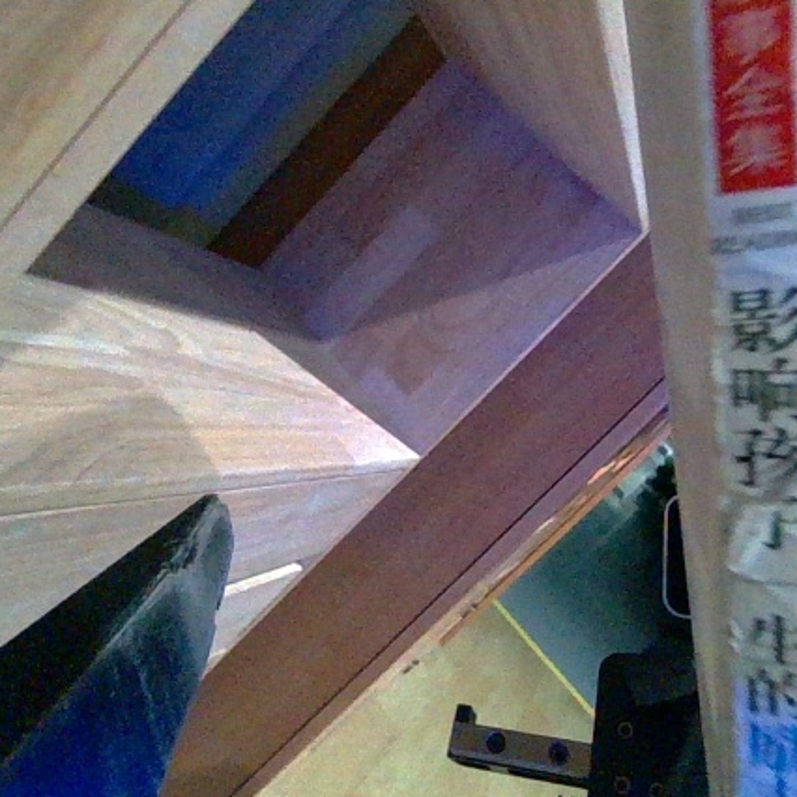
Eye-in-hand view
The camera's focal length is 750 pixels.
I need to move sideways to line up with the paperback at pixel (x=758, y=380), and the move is 2.0 centimeters to the right.
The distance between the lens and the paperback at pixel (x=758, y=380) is 7.2 centimeters.
